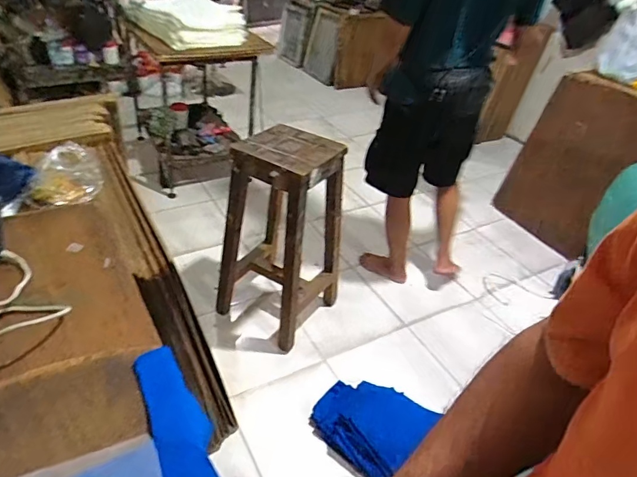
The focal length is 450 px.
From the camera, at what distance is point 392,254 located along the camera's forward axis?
2.222 metres

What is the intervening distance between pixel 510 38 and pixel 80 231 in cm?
168.9

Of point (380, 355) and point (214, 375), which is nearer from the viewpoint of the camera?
point (214, 375)

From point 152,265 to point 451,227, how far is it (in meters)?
1.963

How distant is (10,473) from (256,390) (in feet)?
3.449

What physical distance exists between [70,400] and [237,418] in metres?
0.925

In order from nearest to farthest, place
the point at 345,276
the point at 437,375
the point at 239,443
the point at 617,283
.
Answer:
the point at 617,283, the point at 239,443, the point at 437,375, the point at 345,276

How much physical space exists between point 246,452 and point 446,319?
3.338ft

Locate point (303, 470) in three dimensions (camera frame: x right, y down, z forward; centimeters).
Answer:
(-4.8, 73.1, 140.2)

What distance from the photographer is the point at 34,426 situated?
574mm

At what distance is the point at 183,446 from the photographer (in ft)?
1.966

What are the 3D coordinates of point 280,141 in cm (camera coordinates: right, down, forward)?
(-13.1, -32.9, 149.7)

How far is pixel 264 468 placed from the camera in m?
1.376

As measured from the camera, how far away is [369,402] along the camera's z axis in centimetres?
146.7

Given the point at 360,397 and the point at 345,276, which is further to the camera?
the point at 345,276

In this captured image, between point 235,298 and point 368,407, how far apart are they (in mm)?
848

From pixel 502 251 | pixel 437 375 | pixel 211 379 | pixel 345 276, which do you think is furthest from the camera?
pixel 502 251

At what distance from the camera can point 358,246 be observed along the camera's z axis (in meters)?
2.238

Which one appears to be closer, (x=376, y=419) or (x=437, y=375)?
(x=376, y=419)

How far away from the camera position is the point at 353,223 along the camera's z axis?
2348 millimetres

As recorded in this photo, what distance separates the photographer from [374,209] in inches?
98.32

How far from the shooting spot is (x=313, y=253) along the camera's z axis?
2086 mm

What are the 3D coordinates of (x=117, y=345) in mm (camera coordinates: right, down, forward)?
(-325, 173, 695)
